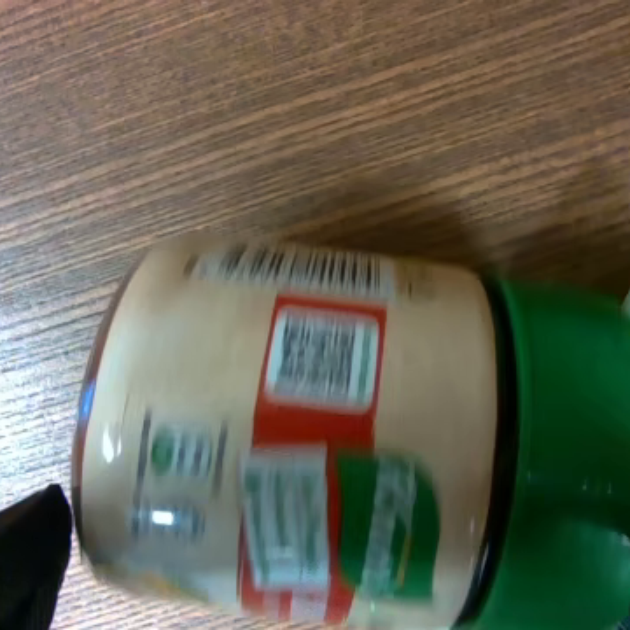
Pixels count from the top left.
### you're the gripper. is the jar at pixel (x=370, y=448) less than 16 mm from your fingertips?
no

